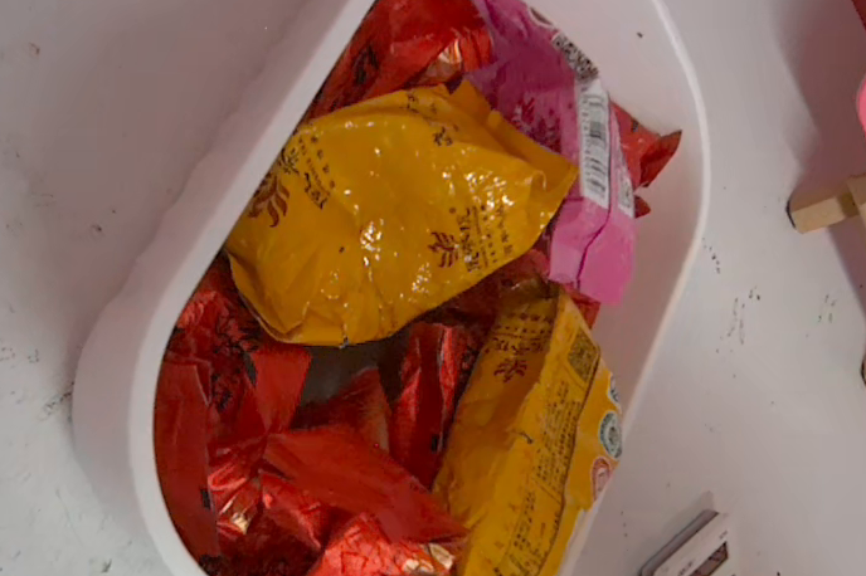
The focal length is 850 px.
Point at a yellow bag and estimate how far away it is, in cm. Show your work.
Location: (409, 190)
Endpoints: (337, 111), (447, 299)
Size in pixels = √((447 - 337)² + (299 - 111)²) = 218 px
Actual size ≈ 5.7 cm
Distance = focal length × actual size / size in pixels = 850 × 5.7 / 218 = 22.2 cm
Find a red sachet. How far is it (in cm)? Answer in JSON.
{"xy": [418, 43], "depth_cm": 26.0}
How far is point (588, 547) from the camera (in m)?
0.392
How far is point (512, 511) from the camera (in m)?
0.231
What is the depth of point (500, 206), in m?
0.230
